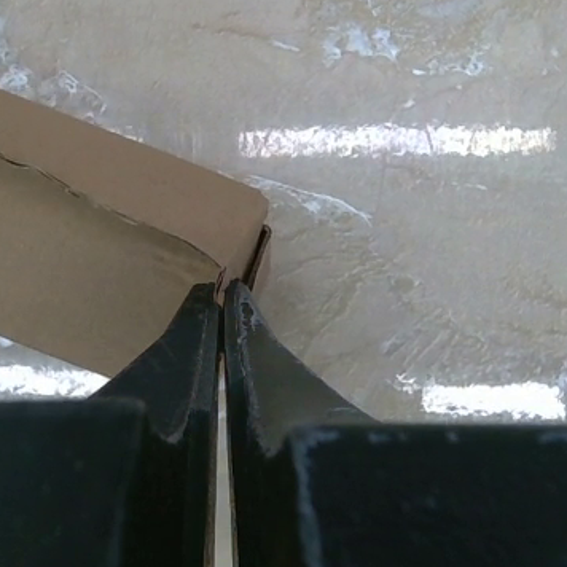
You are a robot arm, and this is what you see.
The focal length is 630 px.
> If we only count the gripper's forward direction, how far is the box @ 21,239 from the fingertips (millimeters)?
About 19 millimeters
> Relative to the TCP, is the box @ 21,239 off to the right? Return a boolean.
False
